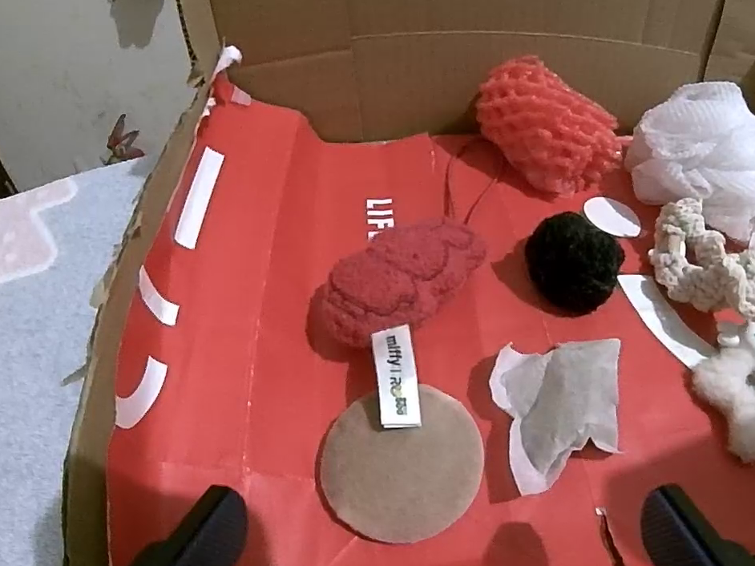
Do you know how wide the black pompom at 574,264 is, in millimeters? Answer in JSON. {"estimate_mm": 40}
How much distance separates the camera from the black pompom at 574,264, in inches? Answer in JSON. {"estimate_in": 7.1}
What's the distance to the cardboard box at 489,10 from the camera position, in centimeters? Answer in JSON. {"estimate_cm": 20.8}
